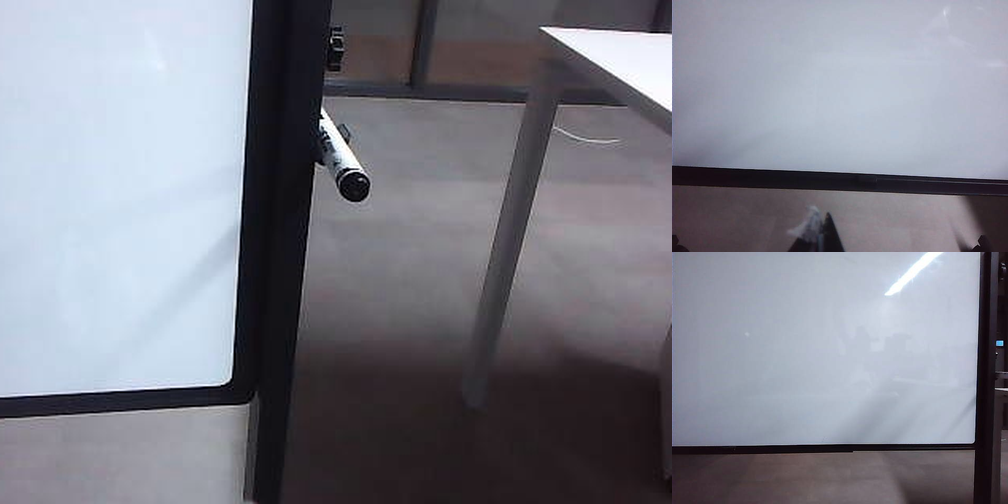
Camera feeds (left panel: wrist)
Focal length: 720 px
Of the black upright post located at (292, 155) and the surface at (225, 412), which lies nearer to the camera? the black upright post located at (292, 155)
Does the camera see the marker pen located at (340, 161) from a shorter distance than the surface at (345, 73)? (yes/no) yes
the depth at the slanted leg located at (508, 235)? 4.3 ft
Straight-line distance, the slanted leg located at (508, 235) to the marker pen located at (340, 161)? 3.3 ft
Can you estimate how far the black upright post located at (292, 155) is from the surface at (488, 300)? 3.5 ft
